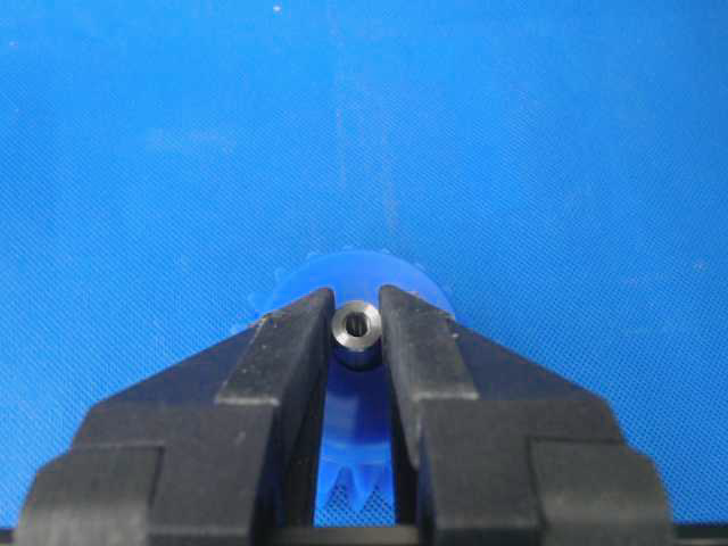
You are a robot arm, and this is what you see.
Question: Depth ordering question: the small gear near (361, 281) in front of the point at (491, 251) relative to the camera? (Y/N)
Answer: Y.

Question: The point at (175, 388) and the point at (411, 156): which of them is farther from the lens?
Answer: The point at (411, 156) is farther.

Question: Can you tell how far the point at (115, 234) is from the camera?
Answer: I'd estimate 225 mm.

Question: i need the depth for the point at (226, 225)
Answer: The camera is 228 mm from the point at (226, 225).

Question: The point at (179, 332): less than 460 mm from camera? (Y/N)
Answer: Y.

